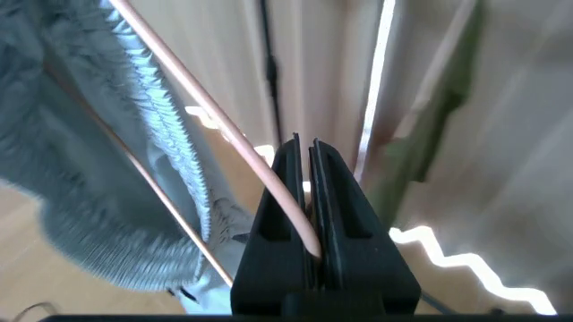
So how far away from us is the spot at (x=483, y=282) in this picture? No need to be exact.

About 953 mm

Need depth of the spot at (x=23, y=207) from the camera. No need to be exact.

About 1436 mm

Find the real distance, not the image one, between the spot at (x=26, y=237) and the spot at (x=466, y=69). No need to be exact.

About 1803 mm

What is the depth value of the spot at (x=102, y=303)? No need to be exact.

About 1138 mm

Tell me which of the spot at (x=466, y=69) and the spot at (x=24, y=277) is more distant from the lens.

The spot at (x=24, y=277)

